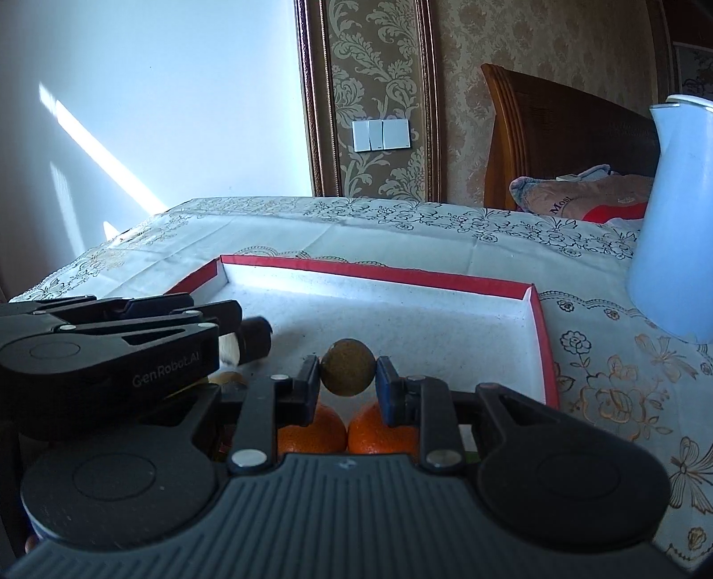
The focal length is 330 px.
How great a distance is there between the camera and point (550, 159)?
102.1cm

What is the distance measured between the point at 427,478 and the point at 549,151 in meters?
1.329

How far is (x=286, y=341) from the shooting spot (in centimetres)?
26.6

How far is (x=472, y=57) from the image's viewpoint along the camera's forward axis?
35.53 inches

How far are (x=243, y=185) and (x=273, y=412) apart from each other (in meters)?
0.929

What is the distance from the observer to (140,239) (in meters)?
0.561

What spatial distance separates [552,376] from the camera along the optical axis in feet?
0.535

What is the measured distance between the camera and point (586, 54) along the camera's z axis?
3.318 ft

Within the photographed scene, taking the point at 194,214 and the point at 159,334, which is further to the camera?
the point at 194,214

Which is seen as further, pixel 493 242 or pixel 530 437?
pixel 493 242

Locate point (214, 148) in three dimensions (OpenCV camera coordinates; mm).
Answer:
(-368, -375, 832)

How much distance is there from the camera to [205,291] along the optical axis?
330 mm

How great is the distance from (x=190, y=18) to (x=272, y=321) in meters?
0.919

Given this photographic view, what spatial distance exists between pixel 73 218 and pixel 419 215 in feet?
3.300

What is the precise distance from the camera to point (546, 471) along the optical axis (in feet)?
0.153

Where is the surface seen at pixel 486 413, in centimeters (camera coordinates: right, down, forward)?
(3.5, 3.3, 7.3)

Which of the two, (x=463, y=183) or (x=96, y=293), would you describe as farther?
(x=463, y=183)

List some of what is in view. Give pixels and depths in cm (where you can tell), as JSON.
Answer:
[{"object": "small brown round fruit", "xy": [348, 368], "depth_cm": 13.4}, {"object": "pale blue kettle", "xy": [673, 223]}]
